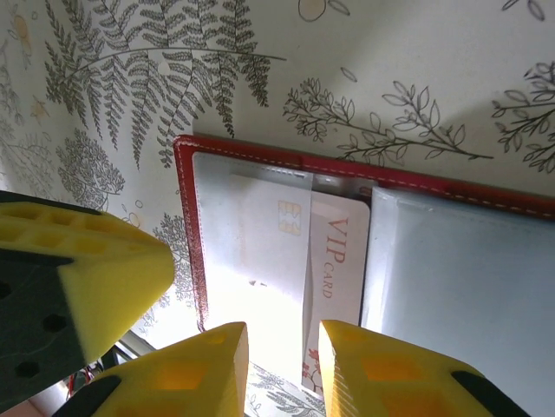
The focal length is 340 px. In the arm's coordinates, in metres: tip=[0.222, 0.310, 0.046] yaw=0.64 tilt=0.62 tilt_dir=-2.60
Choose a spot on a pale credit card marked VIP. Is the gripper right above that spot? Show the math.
Pale credit card marked VIP: at (333, 251)
Spot straight below the gripper: (331, 287)
Gap right in the image: about 0.000 m
Gap up in the image: about 0.014 m
Image right, in the arm's axes = (cos(yaw), sin(yaw)) = (cos(0.64), sin(0.64)) = (0.802, 0.597)
Image up, in the arm's axes = (-sin(yaw), cos(yaw)) = (-0.597, 0.802)
Move = gap right * image right + gap up * image up = 0.000 * (0.802, 0.597) + 0.014 * (-0.597, 0.802) = (-0.008, 0.011) m
Goal = tip + move = (0.222, 0.310) + (-0.008, 0.011) = (0.214, 0.321) m
Length of the move = sqrt((-0.008)^2 + 0.011^2) = 0.014 m
Lined up (within 0.02 m)? 0.014 < 0.02, so yes
